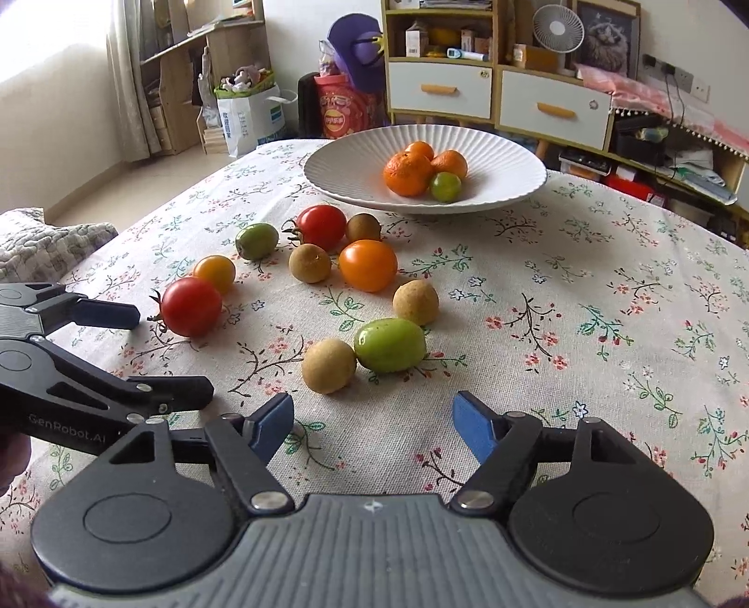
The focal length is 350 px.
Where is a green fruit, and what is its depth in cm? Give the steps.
Pixel: (388, 345)
Edge pixels: (354, 350), (424, 340)
Size in the image = sqrt((424 - 354)^2 + (350 - 340)^2) = 71 px
Real size: about 3.4 cm
Depth = focal length * real size / size in the image = 350 * 3.4 / 71 = 16.8 cm
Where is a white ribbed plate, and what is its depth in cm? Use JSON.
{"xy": [344, 170], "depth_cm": 30.6}
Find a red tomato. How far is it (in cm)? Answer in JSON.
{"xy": [191, 302], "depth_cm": 18.8}
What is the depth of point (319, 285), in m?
0.230
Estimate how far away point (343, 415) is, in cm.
16.0
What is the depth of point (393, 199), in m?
0.292
